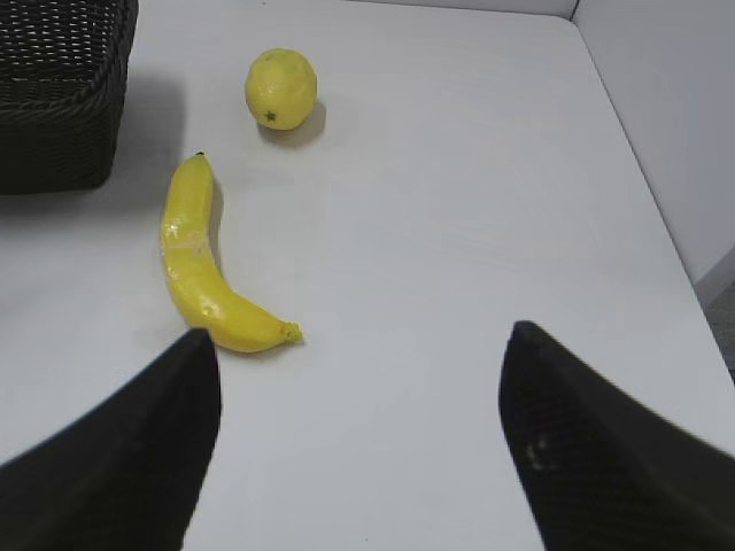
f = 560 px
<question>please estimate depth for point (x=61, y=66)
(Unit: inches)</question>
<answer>20.8 in</answer>
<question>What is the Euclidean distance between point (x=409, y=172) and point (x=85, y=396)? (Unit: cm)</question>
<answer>30.0 cm</answer>
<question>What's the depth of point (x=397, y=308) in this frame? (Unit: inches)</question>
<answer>15.9 in</answer>
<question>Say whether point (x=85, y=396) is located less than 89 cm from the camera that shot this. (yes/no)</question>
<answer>Yes</answer>
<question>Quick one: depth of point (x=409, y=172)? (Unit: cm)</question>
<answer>49.3 cm</answer>
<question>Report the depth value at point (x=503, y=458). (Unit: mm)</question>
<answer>347 mm</answer>
